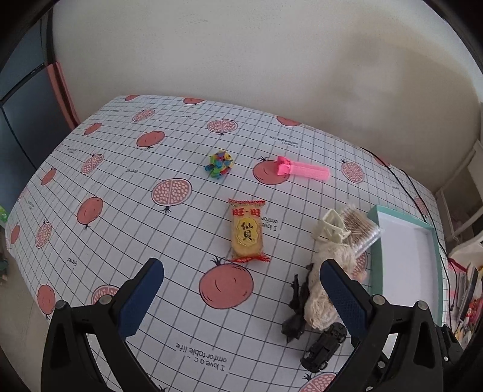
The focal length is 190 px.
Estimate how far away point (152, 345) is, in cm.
17.4
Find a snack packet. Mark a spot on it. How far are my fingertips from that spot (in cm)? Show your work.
Where the fingertips would meet: at (239, 255), depth ≈ 13.1 cm
Snack packet: at (247, 231), depth ≈ 24.5 cm
Forward = object depth - fingertip depth = 24.5 - 13.1 = 11.4 cm
Right of the fingertips ≈ 1.0 cm
Down from the fingertips ≈ -0.3 cm
Distance = sqrt(forward^2 + right^2 + down^2) = sqrt(11.4^2 + 1.0^2 + (-0.3)^2) = 11.4 cm
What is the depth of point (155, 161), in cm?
34.5
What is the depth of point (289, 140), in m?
0.402
